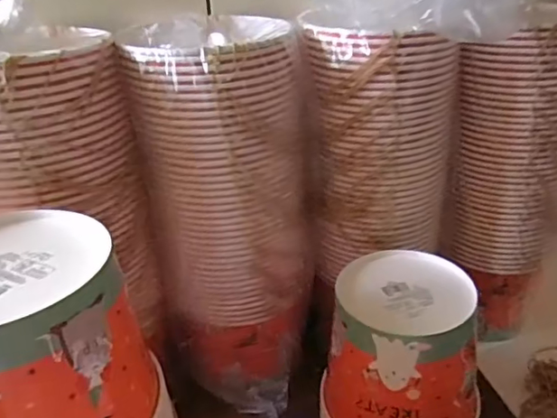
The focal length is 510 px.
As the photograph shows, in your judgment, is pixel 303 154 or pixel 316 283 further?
pixel 316 283

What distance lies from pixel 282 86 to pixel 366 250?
0.212m

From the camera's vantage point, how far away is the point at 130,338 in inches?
14.49

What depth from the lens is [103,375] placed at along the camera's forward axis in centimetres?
34.1

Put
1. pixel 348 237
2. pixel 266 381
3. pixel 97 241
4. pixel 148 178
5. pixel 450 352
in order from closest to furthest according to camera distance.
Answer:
pixel 97 241 < pixel 450 352 < pixel 148 178 < pixel 348 237 < pixel 266 381

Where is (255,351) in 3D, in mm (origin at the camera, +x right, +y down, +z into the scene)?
(-26, 168, 617)

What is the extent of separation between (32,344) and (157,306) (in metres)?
0.272

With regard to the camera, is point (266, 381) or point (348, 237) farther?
point (266, 381)

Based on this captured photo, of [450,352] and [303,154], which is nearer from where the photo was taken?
[450,352]

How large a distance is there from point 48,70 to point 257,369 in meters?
0.398

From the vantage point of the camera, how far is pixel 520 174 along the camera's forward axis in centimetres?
56.9

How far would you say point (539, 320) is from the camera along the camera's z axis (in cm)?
84.0

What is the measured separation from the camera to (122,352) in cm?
35.7

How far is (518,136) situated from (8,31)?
50.9cm

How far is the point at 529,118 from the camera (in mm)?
535

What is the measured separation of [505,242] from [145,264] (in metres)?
0.419

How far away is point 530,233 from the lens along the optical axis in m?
0.603

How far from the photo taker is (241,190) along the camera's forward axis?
508mm

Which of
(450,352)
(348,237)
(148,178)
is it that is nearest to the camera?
(450,352)

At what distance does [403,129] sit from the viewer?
50.5cm

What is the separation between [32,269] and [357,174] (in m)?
0.315

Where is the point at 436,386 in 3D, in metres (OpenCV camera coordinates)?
(0.139, 0.156, 0.445)

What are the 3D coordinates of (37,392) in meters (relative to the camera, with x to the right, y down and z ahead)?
(-0.137, 0.105, 0.313)
